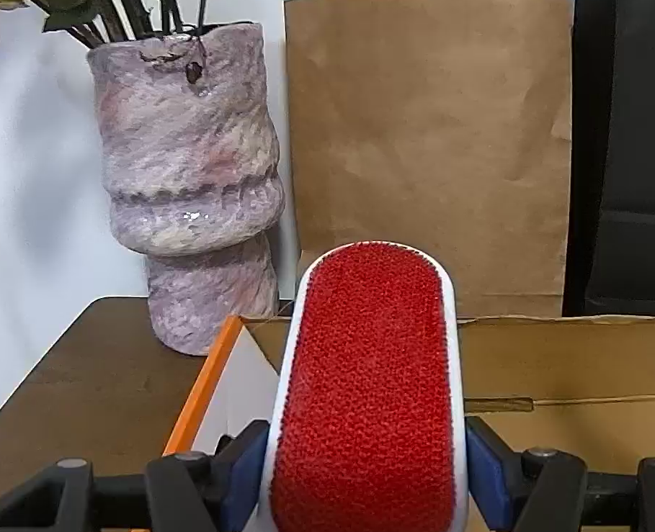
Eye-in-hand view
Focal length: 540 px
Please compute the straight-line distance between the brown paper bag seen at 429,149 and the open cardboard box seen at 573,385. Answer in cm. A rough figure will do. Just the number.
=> 19
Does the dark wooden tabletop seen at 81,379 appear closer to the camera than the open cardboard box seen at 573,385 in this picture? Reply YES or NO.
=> NO
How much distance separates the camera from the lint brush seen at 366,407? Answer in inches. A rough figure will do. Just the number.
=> 5
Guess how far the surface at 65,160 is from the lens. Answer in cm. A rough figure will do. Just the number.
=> 48
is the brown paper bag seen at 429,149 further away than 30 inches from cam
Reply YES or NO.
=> NO
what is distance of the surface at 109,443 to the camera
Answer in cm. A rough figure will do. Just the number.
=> 32
